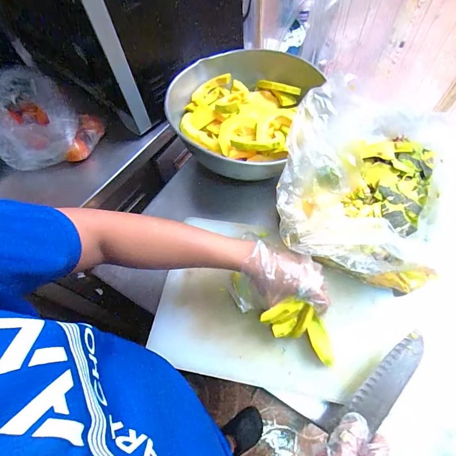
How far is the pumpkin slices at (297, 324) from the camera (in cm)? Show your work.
Opposite edges: (260, 314), (334, 355)
Actual size ≈ 11.9 cm
Size in pixels = sqrt((334 - 260)^2 + (355 - 314)^2) = 85 px
Focal length ≈ 290 px
Depth = focal length * actual size / size in pixels = 290 * 11.9 / 85 = 40.6 cm
